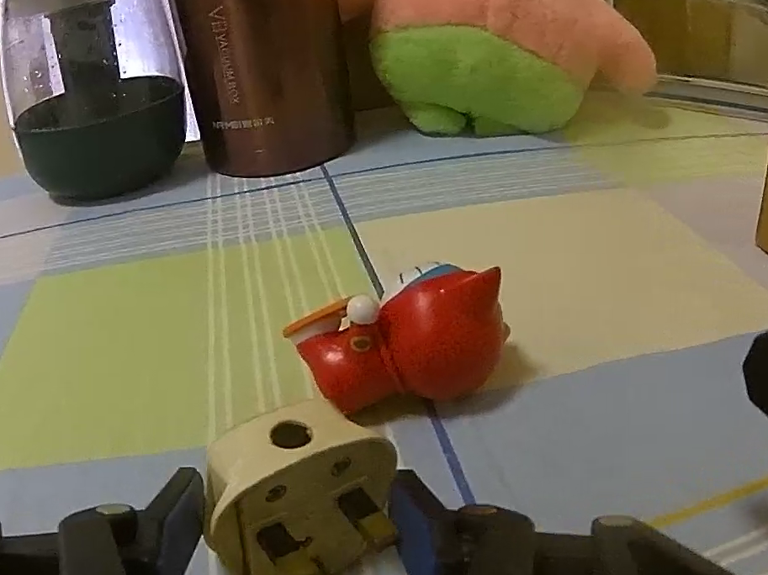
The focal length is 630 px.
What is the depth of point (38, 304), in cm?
30.2
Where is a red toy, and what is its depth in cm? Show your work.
Position in the image: (433, 343)
Edge pixels: (313, 374), (500, 311)
Apparent span = √((500 − 313)² + (374 − 311)²) = 197 px
Actual span ≈ 6.3 cm
Depth = focal length × actual span / apparent span = 630 × 6.3 / 197 = 20.1 cm
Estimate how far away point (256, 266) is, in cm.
30.6
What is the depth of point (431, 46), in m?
0.370
